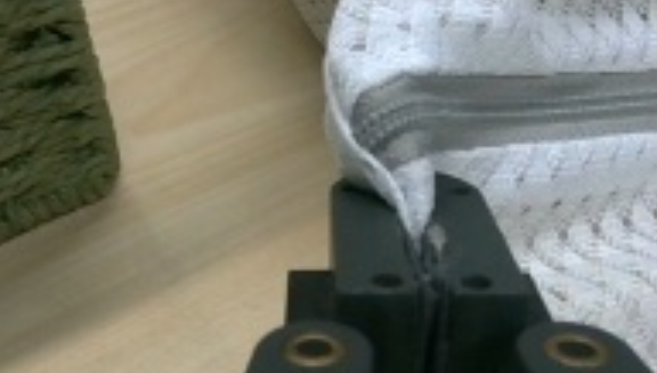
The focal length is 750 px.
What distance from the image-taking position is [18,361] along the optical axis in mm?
172

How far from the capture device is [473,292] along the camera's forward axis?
3.16 inches

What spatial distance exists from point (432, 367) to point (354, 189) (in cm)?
3.7

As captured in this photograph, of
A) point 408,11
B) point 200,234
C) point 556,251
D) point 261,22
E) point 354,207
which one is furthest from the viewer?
point 261,22

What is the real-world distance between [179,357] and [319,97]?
0.323 ft

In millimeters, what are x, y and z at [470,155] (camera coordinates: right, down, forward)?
(29, -6, 150)

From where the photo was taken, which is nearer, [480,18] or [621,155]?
[480,18]

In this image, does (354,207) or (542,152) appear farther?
(542,152)

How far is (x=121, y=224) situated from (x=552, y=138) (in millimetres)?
113

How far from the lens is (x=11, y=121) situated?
0.561 feet

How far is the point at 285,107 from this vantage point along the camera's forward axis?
234 millimetres

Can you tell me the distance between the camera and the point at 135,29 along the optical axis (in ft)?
0.821

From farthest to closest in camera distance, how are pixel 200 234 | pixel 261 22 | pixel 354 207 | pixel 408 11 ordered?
pixel 261 22 > pixel 200 234 > pixel 408 11 > pixel 354 207

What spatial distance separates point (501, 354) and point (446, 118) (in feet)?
0.235

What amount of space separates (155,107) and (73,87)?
0.183 feet

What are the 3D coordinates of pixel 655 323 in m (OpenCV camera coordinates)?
(0.066, 0.028, 0.150)

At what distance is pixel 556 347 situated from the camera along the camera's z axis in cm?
7.1

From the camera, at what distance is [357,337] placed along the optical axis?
7.5 cm

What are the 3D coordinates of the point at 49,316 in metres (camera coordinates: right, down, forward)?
(-0.067, 0.031, 0.180)

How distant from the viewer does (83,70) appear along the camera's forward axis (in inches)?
6.74

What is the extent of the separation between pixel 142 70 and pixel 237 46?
33 mm

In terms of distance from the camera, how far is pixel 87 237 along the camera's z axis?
0.196m

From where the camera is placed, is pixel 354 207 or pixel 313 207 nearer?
pixel 354 207
